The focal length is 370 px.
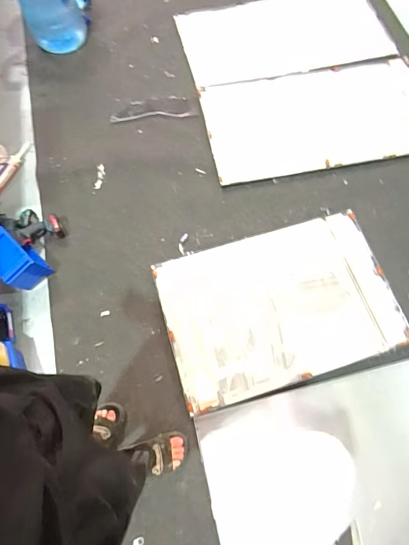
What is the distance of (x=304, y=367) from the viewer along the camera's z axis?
4.305 feet

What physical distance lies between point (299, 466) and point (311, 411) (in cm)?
17.6

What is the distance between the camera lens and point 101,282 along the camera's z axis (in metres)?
1.455

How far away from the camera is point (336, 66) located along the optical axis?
1.729 meters

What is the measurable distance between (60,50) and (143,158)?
0.813 meters

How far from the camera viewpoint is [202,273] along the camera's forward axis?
144.9 cm

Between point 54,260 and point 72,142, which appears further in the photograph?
point 72,142

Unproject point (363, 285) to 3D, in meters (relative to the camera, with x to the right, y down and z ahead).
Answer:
(0.600, 0.050, 1.398)

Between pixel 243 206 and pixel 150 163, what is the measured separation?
44.8cm

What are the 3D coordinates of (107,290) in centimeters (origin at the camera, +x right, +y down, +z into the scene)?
(-36.8, 6.9, 144.5)

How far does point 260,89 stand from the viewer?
68.04 inches

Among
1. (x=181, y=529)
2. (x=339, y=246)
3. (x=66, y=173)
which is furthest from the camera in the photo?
(x=66, y=173)

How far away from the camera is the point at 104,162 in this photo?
1.617 metres

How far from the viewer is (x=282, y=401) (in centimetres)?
133.2

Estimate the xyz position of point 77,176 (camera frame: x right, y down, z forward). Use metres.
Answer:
(-0.546, -0.414, 1.621)

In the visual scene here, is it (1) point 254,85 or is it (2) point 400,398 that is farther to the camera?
(1) point 254,85

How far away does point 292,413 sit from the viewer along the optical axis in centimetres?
131.6

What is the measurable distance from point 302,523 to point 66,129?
5.754 ft

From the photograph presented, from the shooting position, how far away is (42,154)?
1.666 m

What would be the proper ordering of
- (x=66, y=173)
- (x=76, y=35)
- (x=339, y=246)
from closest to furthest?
1. (x=339, y=246)
2. (x=66, y=173)
3. (x=76, y=35)

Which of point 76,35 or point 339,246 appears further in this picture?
point 76,35

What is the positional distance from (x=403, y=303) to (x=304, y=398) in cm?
52.3

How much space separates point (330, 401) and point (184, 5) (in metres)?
2.166
